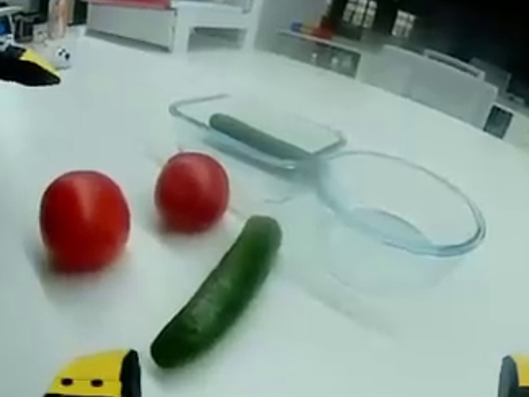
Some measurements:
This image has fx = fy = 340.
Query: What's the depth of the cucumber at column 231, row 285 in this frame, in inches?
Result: about 8.6 inches
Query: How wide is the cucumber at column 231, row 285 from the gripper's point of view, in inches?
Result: about 1.2 inches
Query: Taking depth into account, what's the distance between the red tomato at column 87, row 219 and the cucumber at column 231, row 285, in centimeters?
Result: about 11.1 centimeters
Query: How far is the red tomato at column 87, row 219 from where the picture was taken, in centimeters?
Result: about 19.9 centimeters
